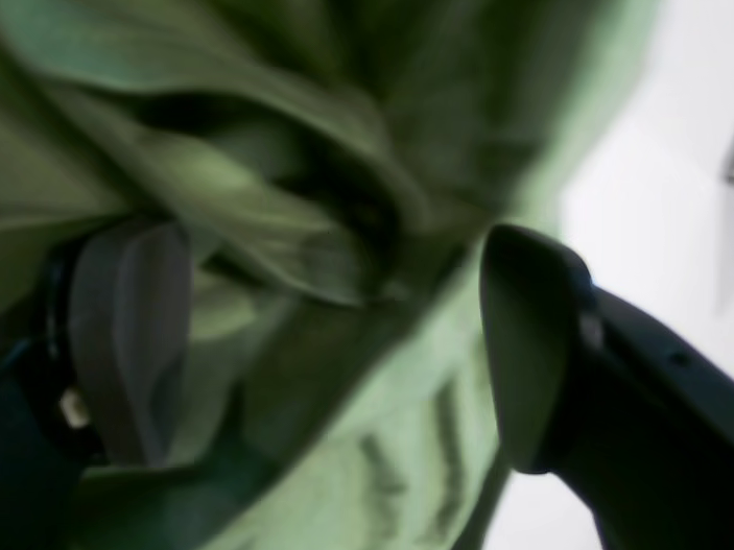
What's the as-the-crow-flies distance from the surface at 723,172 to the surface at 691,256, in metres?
0.06

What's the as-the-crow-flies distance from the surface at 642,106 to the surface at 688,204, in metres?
0.10

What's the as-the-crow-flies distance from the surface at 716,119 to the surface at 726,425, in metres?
0.39

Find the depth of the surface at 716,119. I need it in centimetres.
39

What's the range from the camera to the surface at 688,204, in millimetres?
399

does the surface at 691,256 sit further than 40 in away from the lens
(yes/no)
no

